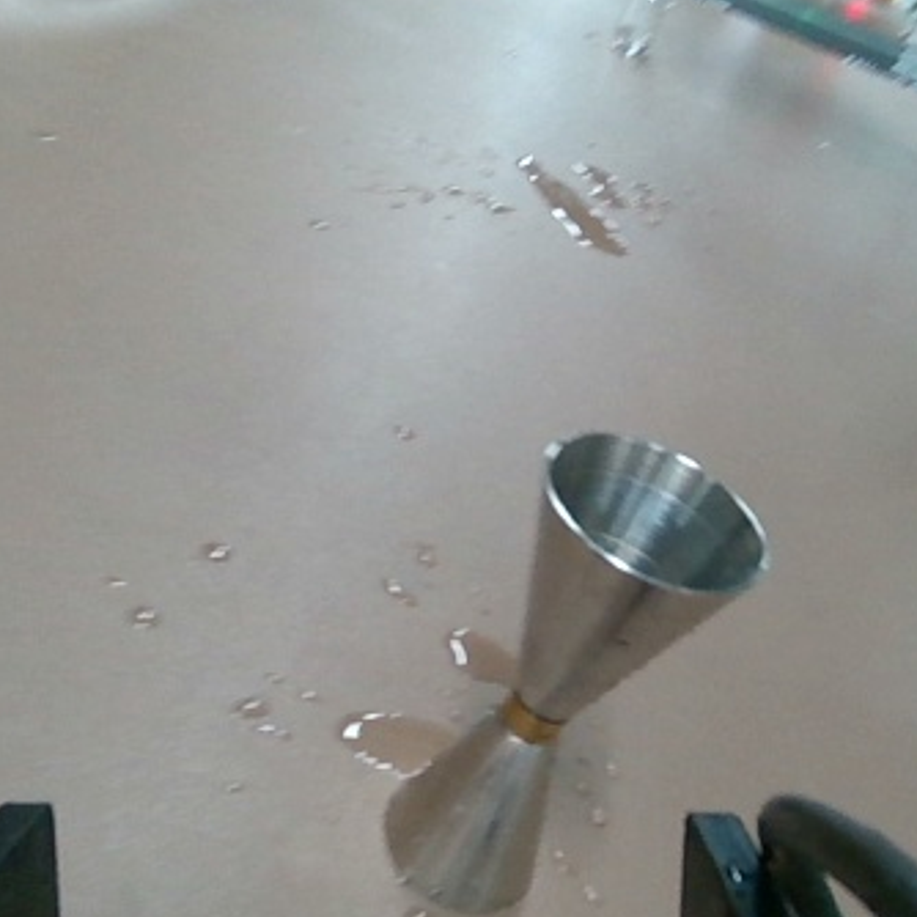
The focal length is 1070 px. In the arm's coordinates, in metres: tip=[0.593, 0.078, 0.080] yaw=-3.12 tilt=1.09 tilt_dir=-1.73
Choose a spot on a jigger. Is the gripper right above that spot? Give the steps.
Jigger: at (652, 544)
Where the gripper would land: below the picture
Gap right in the picture ~ 0.055 m
Gap up in the picture ~ 0.077 m
Picture right, in the arm's axes = (cos(yaw), sin(yaw)) = (cos(-3.12), sin(-3.12)) = (-1.000, -0.022)
Picture up, in the arm's axes = (-sin(yaw), cos(yaw)) = (0.022, -1.000)
Move = gap right * picture right + gap up * picture up = 0.055 * (-1.000, -0.022) + 0.077 * (0.022, -1.000) = (-0.053, -0.078) m
New position = tip + move = (0.593, 0.078) + (-0.053, -0.078) = (0.540, 0.000) m
Length of the move = sqrt((-0.053)**2 + (-0.078)**2) = 0.094 m
Lined up (within 0.02 m)? 0.094 >= 0.02, so no
